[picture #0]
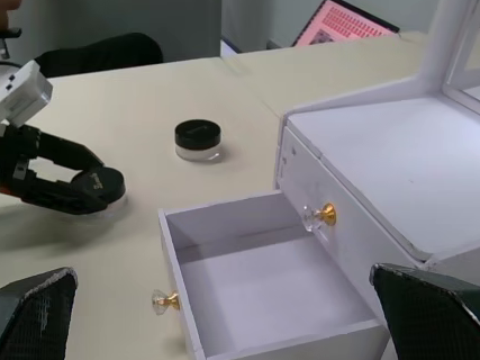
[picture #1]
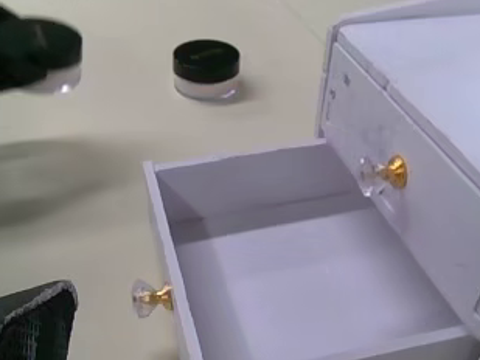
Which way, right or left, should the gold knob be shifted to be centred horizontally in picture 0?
Right.
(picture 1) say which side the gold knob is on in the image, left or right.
Left.
